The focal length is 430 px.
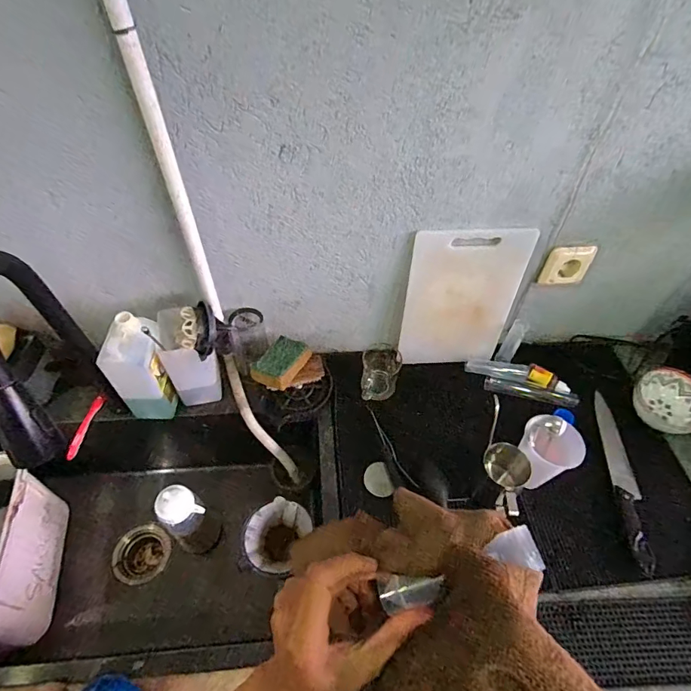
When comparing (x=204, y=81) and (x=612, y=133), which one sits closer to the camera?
(x=204, y=81)

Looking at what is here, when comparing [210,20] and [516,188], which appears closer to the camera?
[210,20]

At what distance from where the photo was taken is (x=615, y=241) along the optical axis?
720 millimetres

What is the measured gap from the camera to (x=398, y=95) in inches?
19.61

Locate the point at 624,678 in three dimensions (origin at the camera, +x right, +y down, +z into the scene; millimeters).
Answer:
(382, 455, 585)

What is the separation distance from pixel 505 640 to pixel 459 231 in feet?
1.79

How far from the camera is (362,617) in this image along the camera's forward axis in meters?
0.35

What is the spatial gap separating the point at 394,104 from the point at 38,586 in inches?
36.87

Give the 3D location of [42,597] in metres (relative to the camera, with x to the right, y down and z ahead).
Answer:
(-0.525, 0.437, 0.743)

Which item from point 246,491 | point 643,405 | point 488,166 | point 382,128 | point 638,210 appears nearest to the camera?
point 382,128

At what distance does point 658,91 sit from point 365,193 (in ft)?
1.23

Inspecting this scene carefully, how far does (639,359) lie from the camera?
0.89 m

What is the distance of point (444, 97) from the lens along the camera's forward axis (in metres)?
0.50

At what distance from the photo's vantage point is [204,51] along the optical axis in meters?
0.45

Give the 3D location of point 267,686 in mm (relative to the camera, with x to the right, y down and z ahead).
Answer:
(-60, 261, 328)

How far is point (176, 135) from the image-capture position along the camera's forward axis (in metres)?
0.51

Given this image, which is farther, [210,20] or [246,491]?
[246,491]

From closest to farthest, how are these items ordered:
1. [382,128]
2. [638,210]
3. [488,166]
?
[382,128] < [488,166] < [638,210]

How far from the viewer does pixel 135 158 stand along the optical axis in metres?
0.65

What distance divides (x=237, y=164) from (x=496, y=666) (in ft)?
1.84

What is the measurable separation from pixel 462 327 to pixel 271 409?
1.266 ft

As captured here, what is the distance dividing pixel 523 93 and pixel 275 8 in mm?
294

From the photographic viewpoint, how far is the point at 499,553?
0.952 feet
